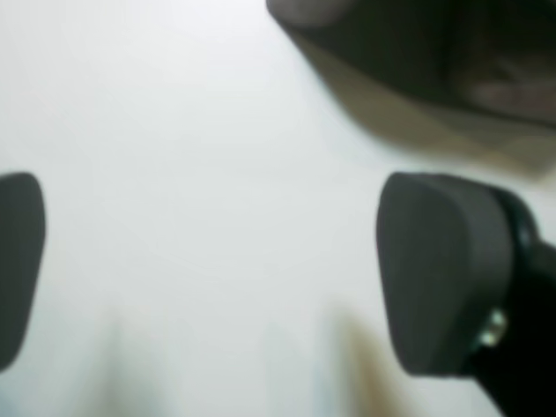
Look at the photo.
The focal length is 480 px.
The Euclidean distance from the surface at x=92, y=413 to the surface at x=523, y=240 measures 8.6 inches.
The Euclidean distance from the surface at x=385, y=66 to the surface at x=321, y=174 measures 2.0 inches.
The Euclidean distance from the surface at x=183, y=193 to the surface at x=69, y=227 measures 2.3 inches.
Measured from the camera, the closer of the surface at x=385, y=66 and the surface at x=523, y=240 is the surface at x=523, y=240.
